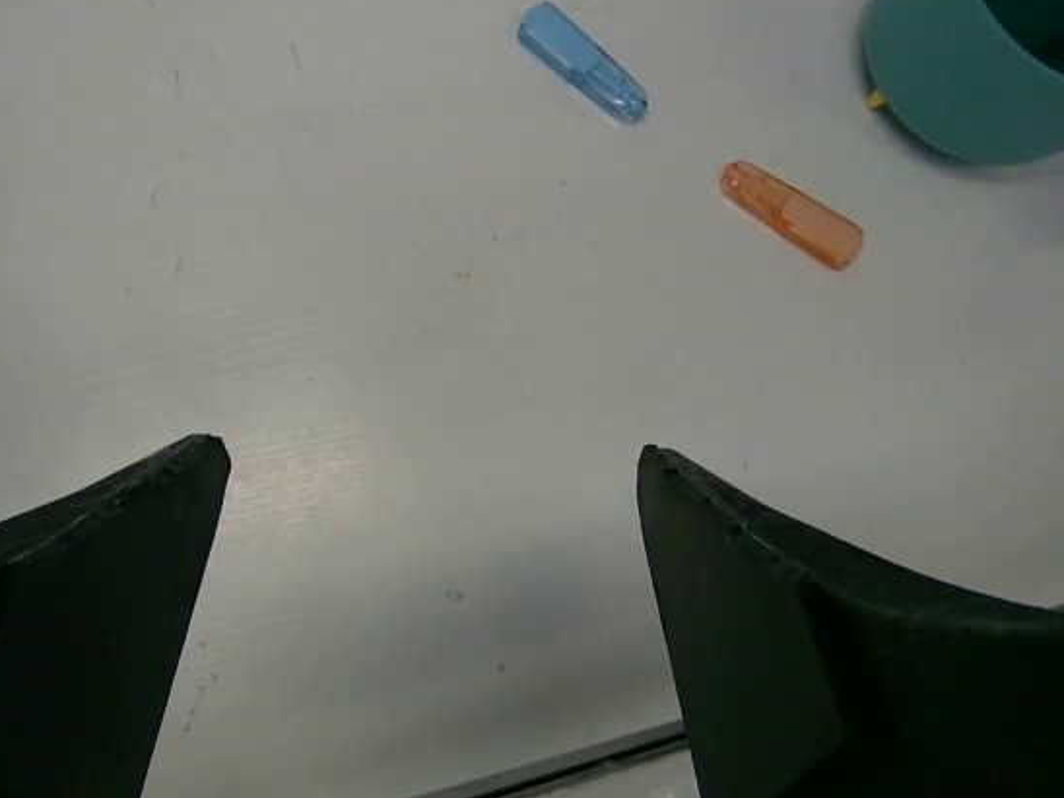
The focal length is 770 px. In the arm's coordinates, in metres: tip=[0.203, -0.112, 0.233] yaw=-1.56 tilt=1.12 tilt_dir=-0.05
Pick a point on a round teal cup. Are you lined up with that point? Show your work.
Round teal cup: pixel (973, 16)
Where the gripper would land, going straight down: (387, 512)
Gap right in the image ≈ 0.270 m
Gap up in the image ≈ 0.231 m
Image right, in the arm's axes = (cos(yaw), sin(yaw)) = (cos(-1.56), sin(-1.56)) = (0.011, -1.000)
Image up, in the arm's axes = (-sin(yaw), cos(yaw)) = (1.000, 0.011)
Move = gap right · image right + gap up · image up = 0.270 · (0.011, -1.000) + 0.231 · (1.000, 0.011) = (0.234, -0.267) m
Target = tip + move = (0.203, -0.112) + (0.234, -0.267) = (0.437, -0.379) m
Length of the move = √(0.234² + (-0.267)²) = 0.355 m
Lined up (within 0.02 m)? 0.355 ≥ 0.02, so no
